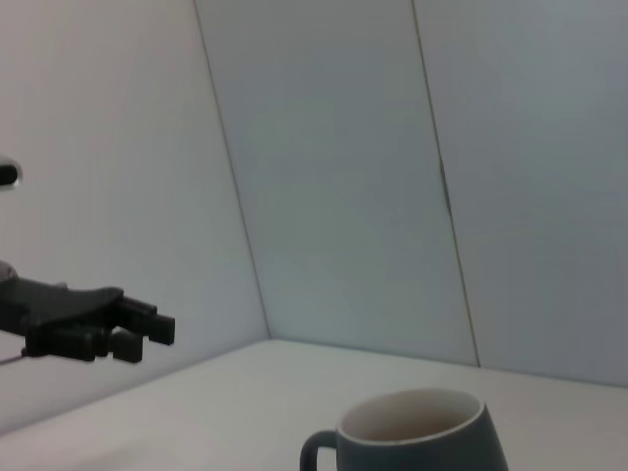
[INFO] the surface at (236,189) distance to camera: 0.992 m
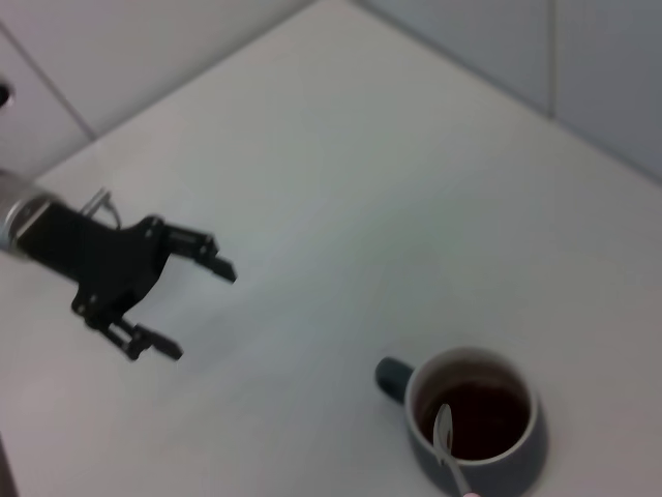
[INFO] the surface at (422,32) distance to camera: 0.731 m
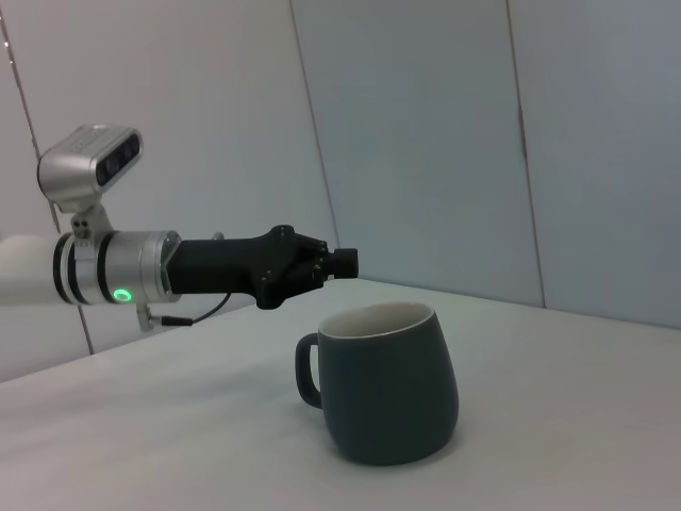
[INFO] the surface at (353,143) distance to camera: 0.891 m
